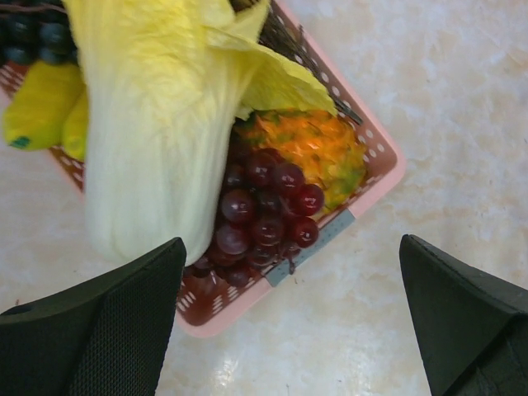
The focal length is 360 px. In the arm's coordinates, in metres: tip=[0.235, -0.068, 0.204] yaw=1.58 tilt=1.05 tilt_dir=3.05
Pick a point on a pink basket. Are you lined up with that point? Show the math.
Pink basket: at (212, 303)
Going straight down, the gripper lands at: (275, 249)
Offset right in the picture ≈ -0.039 m
Offset up in the picture ≈ -0.038 m
Picture right, in the arm's axes = (cos(yaw), sin(yaw)) = (cos(1.58), sin(1.58)) = (-0.009, 1.000)
Picture up, in the arm's axes = (-sin(yaw), cos(yaw)) = (-1.000, -0.009)
Move = offset right * picture right + offset up * picture up = -0.039 * (-0.009, 1.000) + (-0.038) * (-1.000, -0.009) = (0.038, -0.039) m
New position = tip + move = (0.235, -0.068) + (0.038, -0.039) = (0.273, -0.107) m
Length of the move = sqrt(0.038^2 + (-0.039)^2) = 0.054 m
Lined up (within 0.02 m)? 0.054 >= 0.02, so no
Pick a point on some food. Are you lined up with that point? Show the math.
Food: at (311, 136)
Going straight down, the gripper lands at: (275, 249)
Offset right in the picture ≈ 0.027 m
Offset up in the picture ≈ 0.079 m
Picture right, in the arm's axes = (cos(yaw), sin(yaw)) = (cos(1.58), sin(1.58)) = (-0.009, 1.000)
Picture up, in the arm's axes = (-sin(yaw), cos(yaw)) = (-1.000, -0.009)
Move = offset right * picture right + offset up * picture up = 0.027 * (-0.009, 1.000) + 0.079 * (-1.000, -0.009) = (-0.079, 0.026) m
New position = tip + move = (0.235, -0.068) + (-0.079, 0.026) = (0.156, -0.042) m
Length of the move = sqrt((-0.079)^2 + 0.026^2) = 0.083 m
Lined up (within 0.02 m)? 0.083 >= 0.02, so no
